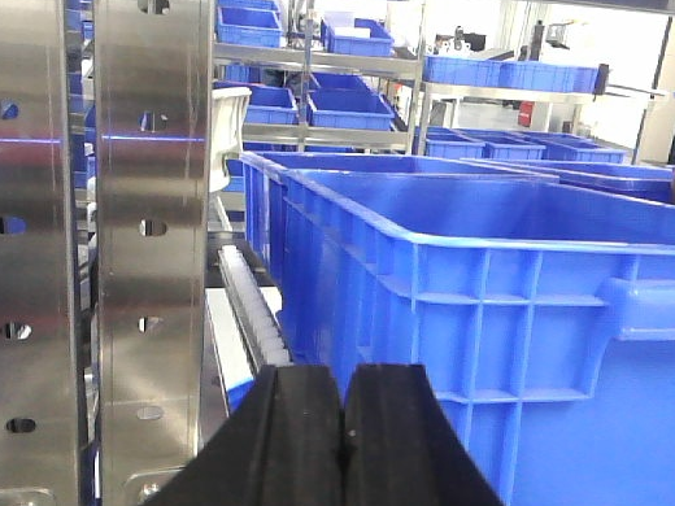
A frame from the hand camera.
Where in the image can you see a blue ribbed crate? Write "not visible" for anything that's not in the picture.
(x=540, y=318)

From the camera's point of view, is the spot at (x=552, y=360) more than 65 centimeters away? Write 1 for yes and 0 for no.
0

